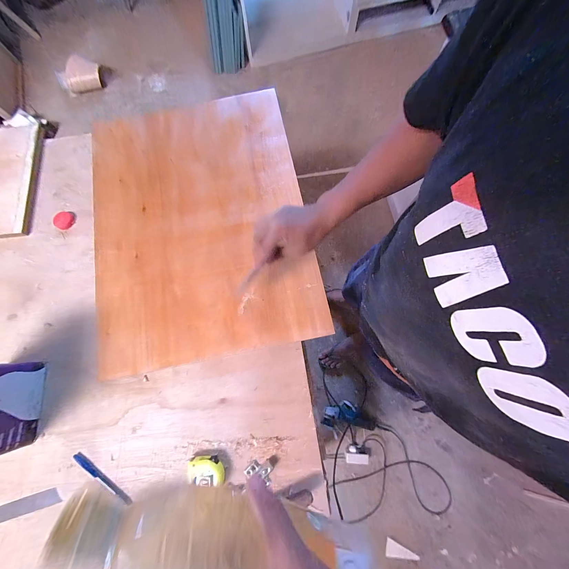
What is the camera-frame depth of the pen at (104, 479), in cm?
49.0
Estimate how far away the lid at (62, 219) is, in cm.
63.1
